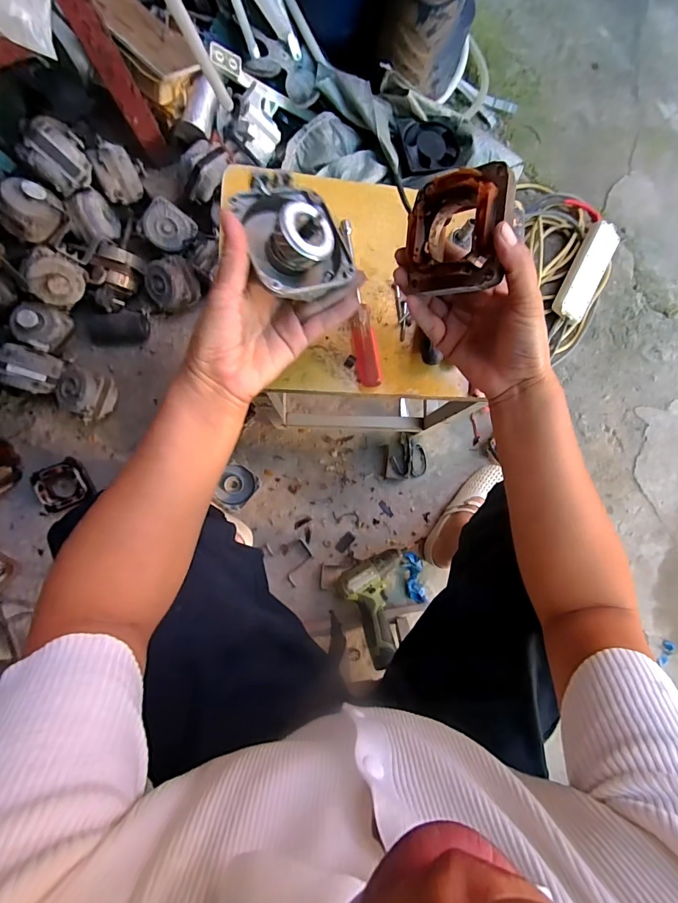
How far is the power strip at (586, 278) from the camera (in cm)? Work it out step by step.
Endpoints: (611, 223), (563, 319)
Physical size ≈ 24.6 cm
Size in pixels = √((611 - 563)² + (319 - 223)²) = 107 px
Focal length ≈ 410 px
Distance from the camera = focal length × physical size / size in pixels = 410 × 24.6 / 107 = 94.3 cm
